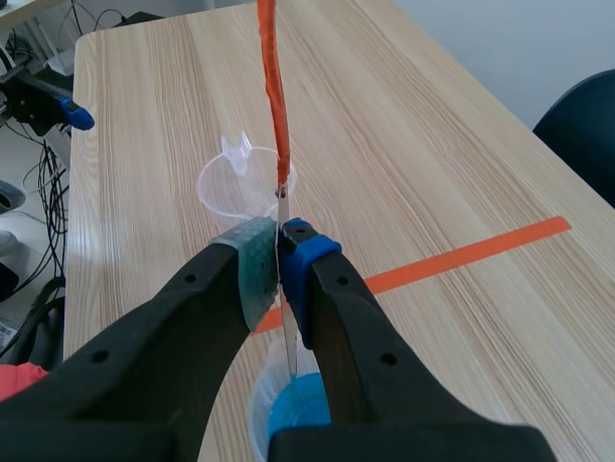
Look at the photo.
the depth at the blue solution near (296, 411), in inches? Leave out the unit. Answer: 12.3
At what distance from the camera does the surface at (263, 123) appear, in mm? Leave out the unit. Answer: 550
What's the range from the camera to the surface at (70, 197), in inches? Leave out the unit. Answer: 19.2
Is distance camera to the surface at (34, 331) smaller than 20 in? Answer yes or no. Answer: no
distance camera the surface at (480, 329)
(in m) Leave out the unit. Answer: 0.362
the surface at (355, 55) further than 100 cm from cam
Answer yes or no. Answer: no
